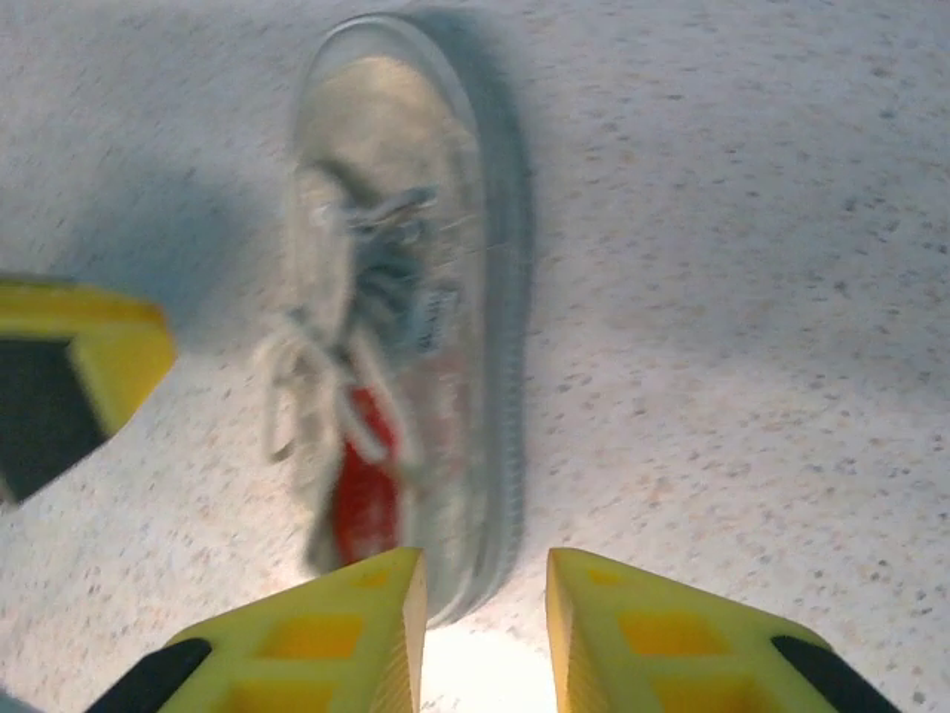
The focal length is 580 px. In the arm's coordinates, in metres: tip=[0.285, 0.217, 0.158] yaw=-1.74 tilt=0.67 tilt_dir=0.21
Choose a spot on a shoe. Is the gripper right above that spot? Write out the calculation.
Shoe: at (394, 349)
Spot straight below the gripper: (589, 501)
Gap right in the image ≈ -0.057 m
Gap up in the image ≈ 0.055 m
Image right, in the arm's axes = (cos(yaw), sin(yaw)) = (cos(-1.74), sin(-1.74)) = (-0.168, -0.986)
Image up, in the arm's axes = (-sin(yaw), cos(yaw)) = (0.986, -0.168)
Move = gap right × image right + gap up × image up = -0.057 × (-0.168, -0.986) + 0.055 × (0.986, -0.168) = (0.064, 0.047) m
New position = tip + move = (0.285, 0.217) + (0.064, 0.047) = (0.349, 0.264) m
Distance to move = √(0.064² + 0.047²) = 0.079 m
Lined up (within 0.02 m)? 0.079 ≥ 0.02, so no
